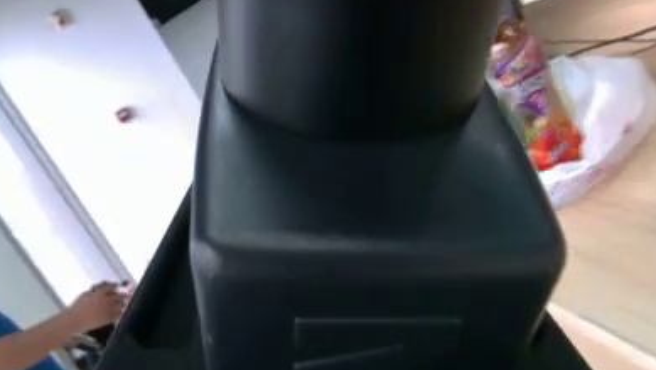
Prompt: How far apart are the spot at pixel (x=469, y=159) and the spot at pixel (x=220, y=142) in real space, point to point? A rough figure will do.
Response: 0.03m.

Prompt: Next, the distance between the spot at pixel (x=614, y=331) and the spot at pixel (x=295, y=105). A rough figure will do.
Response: 0.42m.

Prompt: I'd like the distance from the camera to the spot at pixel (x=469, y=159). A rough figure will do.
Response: 0.06m.

